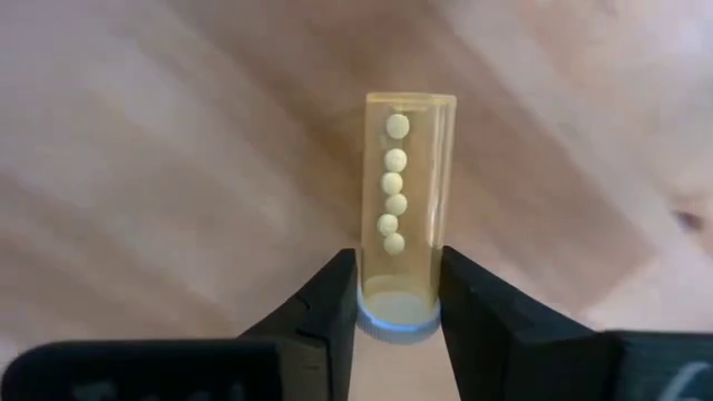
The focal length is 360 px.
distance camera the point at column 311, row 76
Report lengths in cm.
Approximately 9.8 centimeters.

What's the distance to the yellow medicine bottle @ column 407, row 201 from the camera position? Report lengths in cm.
Approximately 9.8 centimeters.

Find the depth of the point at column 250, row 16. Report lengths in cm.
Approximately 9.2 centimeters.

